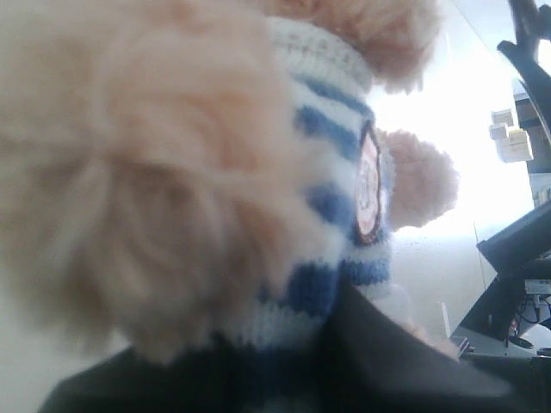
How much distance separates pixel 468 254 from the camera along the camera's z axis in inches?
32.46

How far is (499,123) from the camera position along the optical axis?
1329 mm

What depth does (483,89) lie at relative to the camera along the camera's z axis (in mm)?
1326

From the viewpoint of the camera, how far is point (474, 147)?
41.51 inches

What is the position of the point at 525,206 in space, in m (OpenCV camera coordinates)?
(0.939, 0.073, 1.596)

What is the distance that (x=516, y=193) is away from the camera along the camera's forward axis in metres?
1.477

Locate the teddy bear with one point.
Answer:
[173, 172]

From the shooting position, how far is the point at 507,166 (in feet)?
4.679

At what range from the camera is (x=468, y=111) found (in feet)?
3.538

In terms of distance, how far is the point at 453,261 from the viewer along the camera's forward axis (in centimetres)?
73.7

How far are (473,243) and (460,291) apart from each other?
0.178 m

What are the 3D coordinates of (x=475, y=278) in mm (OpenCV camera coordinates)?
(393, 177, 832)
